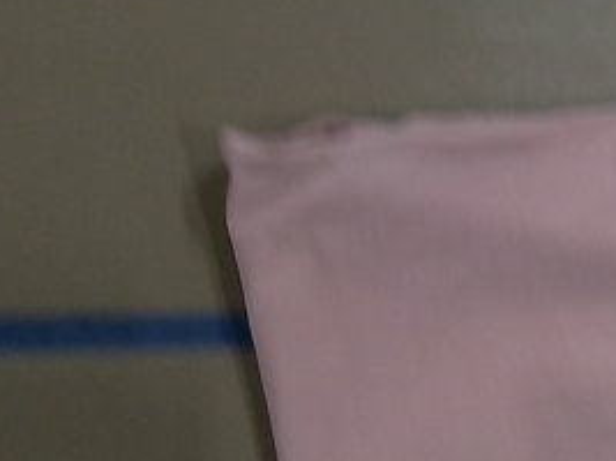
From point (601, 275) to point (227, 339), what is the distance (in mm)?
107

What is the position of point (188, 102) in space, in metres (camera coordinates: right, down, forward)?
(-0.033, -0.036, 0.303)

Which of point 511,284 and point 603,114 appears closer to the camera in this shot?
point 511,284

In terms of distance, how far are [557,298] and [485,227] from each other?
28 mm

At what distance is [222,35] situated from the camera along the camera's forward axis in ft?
1.025

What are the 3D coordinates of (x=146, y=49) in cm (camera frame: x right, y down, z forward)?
(-4.5, -5.1, 30.7)

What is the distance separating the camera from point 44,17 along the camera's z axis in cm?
30.7

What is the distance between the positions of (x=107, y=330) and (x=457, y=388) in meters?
0.092

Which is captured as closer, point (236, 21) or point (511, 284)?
point (511, 284)

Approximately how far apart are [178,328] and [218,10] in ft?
0.313

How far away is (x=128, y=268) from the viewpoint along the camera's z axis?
28.4 cm

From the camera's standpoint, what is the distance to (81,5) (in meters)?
0.310

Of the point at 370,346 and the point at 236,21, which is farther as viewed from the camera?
the point at 236,21

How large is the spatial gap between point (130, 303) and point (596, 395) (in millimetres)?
126

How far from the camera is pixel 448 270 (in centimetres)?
29.4

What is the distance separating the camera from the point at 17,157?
291 mm

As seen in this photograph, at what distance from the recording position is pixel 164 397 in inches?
10.77

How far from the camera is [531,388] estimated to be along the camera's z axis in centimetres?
28.4

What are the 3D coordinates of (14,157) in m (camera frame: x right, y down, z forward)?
(-0.076, -0.019, 0.291)

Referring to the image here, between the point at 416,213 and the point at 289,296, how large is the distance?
0.043 meters

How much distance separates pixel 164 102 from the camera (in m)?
0.302
